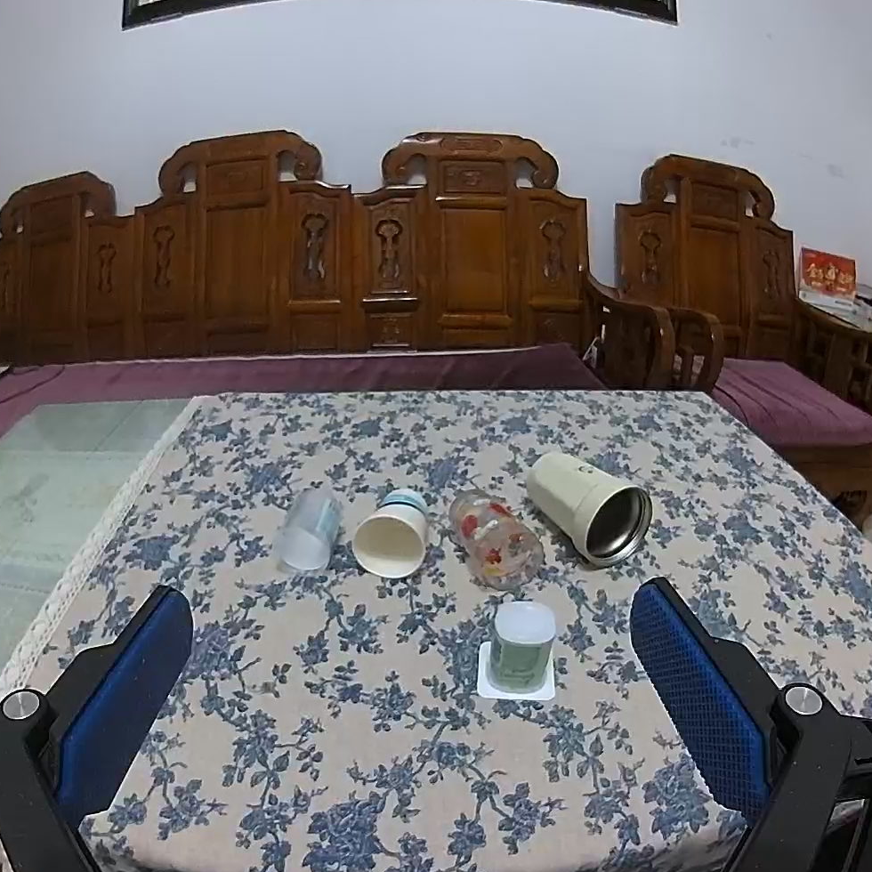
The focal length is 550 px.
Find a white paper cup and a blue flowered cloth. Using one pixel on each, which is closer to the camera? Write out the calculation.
White paper cup: at (391, 541), depth ≈ 52.1 cm
Blue flowered cloth: at (327, 774), depth ≈ 32.8 cm
Comparison: 32.8 < 52.1
Answer: blue flowered cloth
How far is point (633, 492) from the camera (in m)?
0.55
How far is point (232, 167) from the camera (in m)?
1.47
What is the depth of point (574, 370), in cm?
140.8
